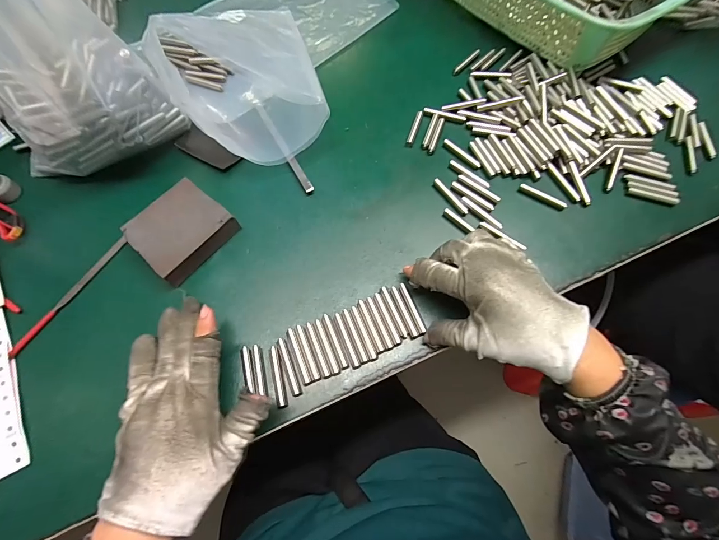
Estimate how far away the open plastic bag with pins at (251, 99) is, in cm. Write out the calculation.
Opposite edges: (149, 17), (319, 134)
Real span ~ 20.4 cm
Span in the image = sqrt((319 - 149)**2 + (134 - 17)**2) = 206 px
Focal length ~ 340 px
Distance from the camera = focal length * real span / span in the image = 340 * 20.4 / 206 = 33.7 cm
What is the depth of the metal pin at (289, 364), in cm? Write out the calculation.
Opposite edges: (279, 338), (298, 396)
Real span ~ 5.0 cm
Span in the image = sqrt((298 - 279)**2 + (396 - 338)**2) = 61 px
Distance from the camera = focal length * real span / span in the image = 340 * 5.0 / 61 = 27.9 cm
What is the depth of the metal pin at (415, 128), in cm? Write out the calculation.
Opposite edges: (421, 110), (408, 145)
Real span ~ 4.2 cm
Span in the image = sqrt((421 - 408)**2 + (145 - 110)**2) = 37 px
Distance from the camera = focal length * real span / span in the image = 340 * 4.2 / 37 = 38.6 cm
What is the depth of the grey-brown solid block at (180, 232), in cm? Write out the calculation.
Opposite edges: (147, 264), (216, 200)
Real span ~ 8.8 cm
Span in the image = sqrt((216 - 147)**2 + (264 - 200)**2) = 94 px
Distance from the camera = focal length * real span / span in the image = 340 * 8.8 / 94 = 31.8 cm
